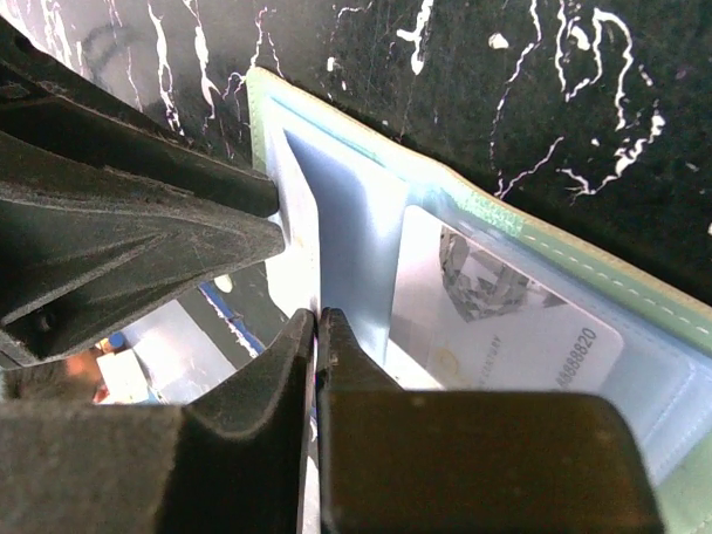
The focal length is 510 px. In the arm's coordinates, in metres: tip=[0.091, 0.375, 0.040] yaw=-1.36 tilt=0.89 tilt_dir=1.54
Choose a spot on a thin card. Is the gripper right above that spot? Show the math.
Thin card: pixel (492, 331)
Spot straight below the gripper: (355, 294)
Gap right in the picture ~ 0.045 m
Gap up in the picture ~ 0.021 m, ignoring height (the point only appears below the landing spot because of the viewpoint)
Picture right, in the arm's axes = (cos(yaw), sin(yaw)) = (cos(-1.36), sin(-1.36)) = (0.209, -0.978)
Picture up, in the arm's axes = (-sin(yaw), cos(yaw)) = (0.978, 0.209)
Move = gap right * picture right + gap up * picture up = 0.045 * (0.209, -0.978) + 0.021 * (0.978, 0.209) = (0.030, -0.040) m
Target = tip + move = (0.091, 0.375) + (0.030, -0.040) = (0.121, 0.335) m
Length of the move = sqrt(0.030**2 + (-0.040)**2) = 0.050 m
Lined up (within 0.02 m)? 0.050 >= 0.02, so no
